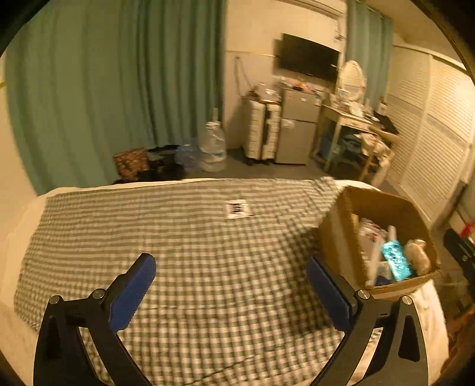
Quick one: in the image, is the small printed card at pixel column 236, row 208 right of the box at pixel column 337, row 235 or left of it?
left
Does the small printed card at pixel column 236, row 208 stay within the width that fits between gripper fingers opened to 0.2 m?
yes
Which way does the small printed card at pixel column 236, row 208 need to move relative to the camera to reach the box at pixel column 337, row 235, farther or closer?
closer
